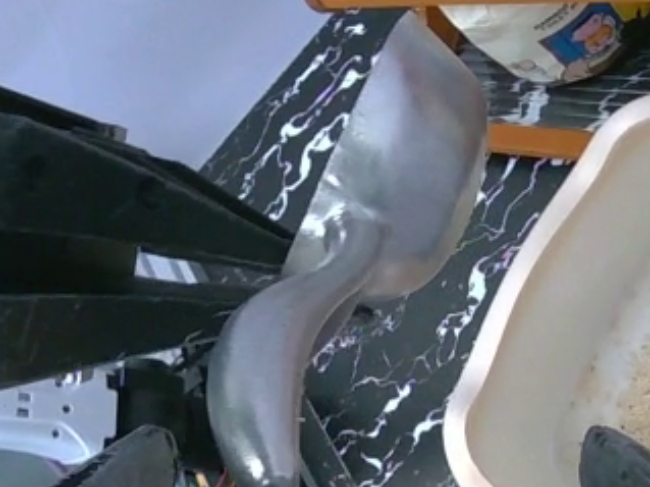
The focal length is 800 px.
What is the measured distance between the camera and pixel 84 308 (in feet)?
0.612

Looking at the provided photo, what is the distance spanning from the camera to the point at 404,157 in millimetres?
200

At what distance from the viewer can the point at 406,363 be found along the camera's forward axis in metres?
0.616

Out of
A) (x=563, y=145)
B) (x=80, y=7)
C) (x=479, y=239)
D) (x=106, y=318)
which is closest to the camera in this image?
(x=106, y=318)

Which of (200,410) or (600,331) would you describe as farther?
(200,410)

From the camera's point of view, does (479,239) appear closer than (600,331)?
No

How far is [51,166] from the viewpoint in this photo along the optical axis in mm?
175

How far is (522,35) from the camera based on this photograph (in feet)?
1.692

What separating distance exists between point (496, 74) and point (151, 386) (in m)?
0.357

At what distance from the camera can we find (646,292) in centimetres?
51.3

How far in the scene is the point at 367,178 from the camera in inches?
7.85

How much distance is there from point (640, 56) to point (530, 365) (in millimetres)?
238

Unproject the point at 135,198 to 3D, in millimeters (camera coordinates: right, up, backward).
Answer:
(-44, 10, -193)

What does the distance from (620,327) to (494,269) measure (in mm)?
109

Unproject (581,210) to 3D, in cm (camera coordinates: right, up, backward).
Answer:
(13.5, 1.7, -41.4)

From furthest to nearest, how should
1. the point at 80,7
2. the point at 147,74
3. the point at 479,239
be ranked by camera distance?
the point at 147,74 → the point at 80,7 → the point at 479,239

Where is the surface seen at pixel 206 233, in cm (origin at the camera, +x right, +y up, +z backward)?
(-2.9, 0.2, -20.6)

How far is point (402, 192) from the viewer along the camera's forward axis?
200 mm

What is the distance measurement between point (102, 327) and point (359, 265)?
6.3 centimetres

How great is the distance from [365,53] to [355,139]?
55.6 centimetres

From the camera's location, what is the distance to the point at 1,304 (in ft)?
0.547

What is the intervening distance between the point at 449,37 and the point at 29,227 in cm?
53.7

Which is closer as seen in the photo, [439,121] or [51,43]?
[439,121]
